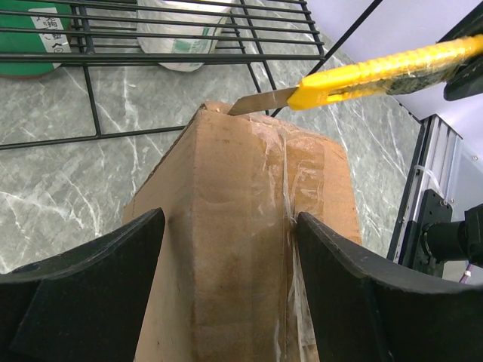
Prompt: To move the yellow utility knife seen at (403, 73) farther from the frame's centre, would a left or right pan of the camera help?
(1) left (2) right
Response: (1) left

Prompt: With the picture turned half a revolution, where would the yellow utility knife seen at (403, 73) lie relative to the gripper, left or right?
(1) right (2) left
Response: (2) left

